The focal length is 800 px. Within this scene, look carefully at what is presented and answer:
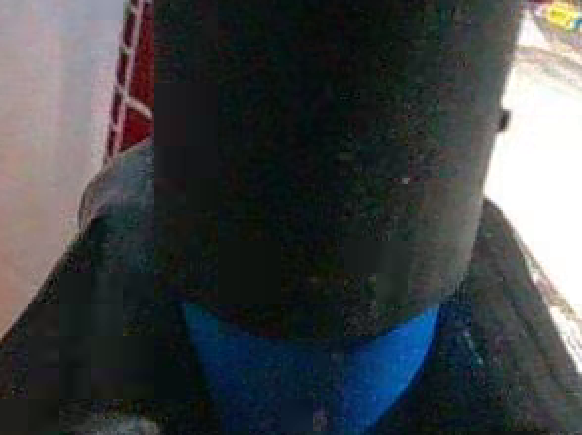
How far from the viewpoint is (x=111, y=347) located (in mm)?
61

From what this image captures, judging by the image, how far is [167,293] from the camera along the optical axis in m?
0.065

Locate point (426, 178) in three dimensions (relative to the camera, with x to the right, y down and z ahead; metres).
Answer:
(0.009, -0.003, 0.056)

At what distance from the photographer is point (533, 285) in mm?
67

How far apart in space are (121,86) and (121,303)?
27.4 centimetres

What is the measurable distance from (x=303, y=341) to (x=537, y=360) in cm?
1.7

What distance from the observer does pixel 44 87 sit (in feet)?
1.192

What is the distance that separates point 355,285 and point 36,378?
2.5 cm

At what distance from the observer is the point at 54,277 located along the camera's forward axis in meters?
0.070

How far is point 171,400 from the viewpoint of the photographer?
0.060 metres

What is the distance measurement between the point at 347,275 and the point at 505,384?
0.015 m

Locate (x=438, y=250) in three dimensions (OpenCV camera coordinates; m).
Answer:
(0.011, 0.002, 0.060)

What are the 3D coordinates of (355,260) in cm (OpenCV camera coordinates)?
(0.4, 0.3, 5.6)

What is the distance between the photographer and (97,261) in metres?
0.068

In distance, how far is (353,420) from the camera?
2.52 inches

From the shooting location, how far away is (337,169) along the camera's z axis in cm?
5.4
